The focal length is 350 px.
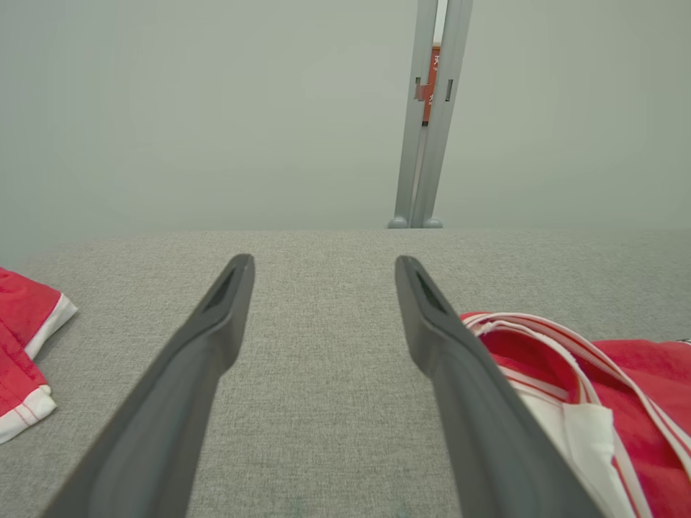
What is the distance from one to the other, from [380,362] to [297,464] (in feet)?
0.27

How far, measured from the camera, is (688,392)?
0.606 ft

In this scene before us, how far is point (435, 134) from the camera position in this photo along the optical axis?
2.121ft

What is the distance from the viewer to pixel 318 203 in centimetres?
70.2

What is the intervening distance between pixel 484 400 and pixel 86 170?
30.67 inches

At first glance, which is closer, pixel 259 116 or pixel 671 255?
pixel 671 255

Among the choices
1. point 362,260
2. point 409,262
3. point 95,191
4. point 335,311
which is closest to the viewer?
point 409,262

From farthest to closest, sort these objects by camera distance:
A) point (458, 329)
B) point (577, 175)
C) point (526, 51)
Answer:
point (577, 175) > point (526, 51) > point (458, 329)

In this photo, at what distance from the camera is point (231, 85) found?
1.870ft

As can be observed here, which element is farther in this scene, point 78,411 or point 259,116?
point 259,116

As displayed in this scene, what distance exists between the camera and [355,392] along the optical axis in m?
0.22

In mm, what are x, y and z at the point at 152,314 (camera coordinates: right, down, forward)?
(-152, 44, 266)

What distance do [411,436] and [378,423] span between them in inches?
0.73

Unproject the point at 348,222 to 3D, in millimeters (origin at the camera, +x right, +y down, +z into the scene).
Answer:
(6, -76, 733)

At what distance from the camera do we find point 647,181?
729 millimetres

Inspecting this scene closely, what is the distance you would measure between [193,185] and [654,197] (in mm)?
930

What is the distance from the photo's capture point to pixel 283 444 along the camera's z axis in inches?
7.35

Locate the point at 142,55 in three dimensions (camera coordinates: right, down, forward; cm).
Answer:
(-33.1, -33.5, 52.9)

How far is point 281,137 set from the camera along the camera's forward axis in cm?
62.6

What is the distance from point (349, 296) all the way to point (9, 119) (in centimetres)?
71.5

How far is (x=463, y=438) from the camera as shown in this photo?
0.07 m

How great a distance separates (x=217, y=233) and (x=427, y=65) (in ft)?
1.49

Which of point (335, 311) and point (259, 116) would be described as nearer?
point (335, 311)
